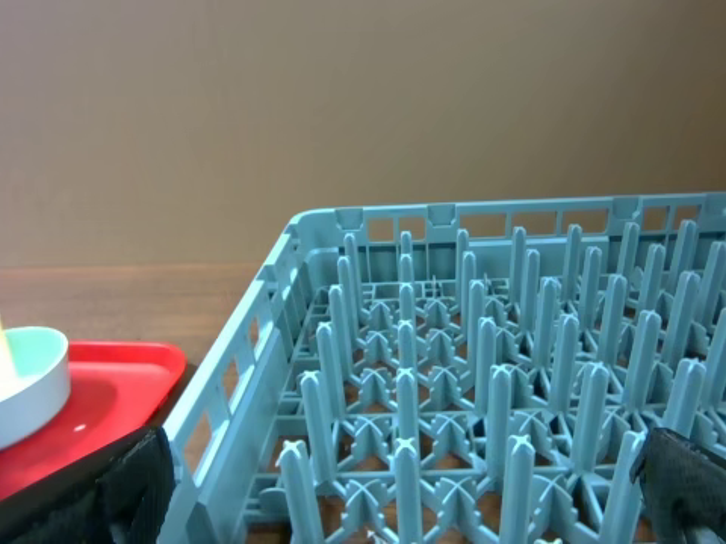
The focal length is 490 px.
how far away is the point at (35, 82) from the camera in this shot
No need to be exact.
59 cm
What depth would a depth sensor at the camera report for the point at (469, 207)? No need to be exact.
49 cm
The point at (103, 94) vs the point at (430, 278): is the first one farther from the camera?
yes
Please estimate how far the point at (549, 47) lies from the point at (524, 182). No need to be exact.
15 cm
What is the true 3D distance from the point at (35, 82) to the point at (469, 207)? No need to be exact.
51 cm
